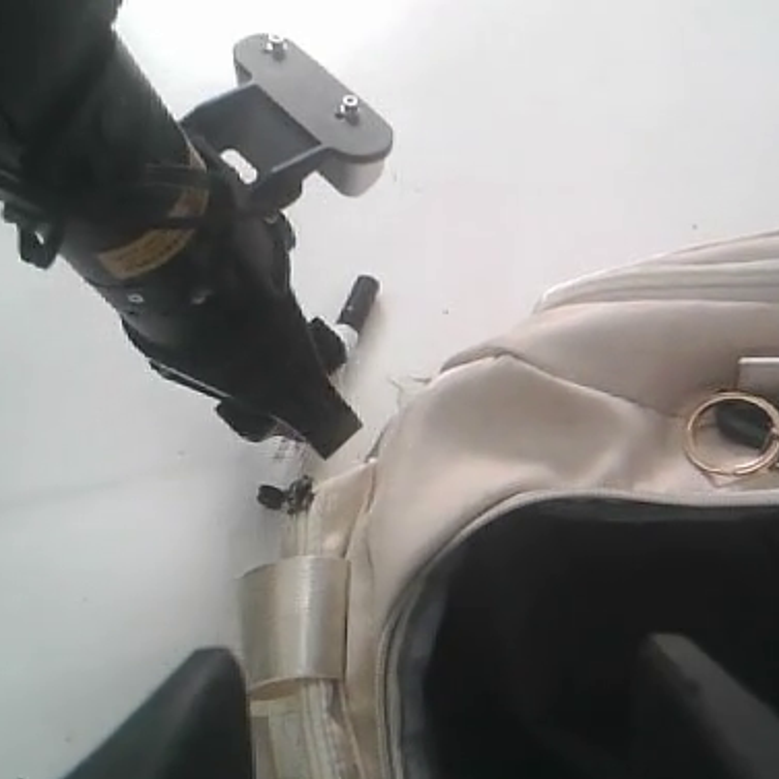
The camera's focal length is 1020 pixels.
To bring the tool in line with the bag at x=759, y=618, nudge it right.
The approach-axis offset between the TCP and the bag is 8.7 in.
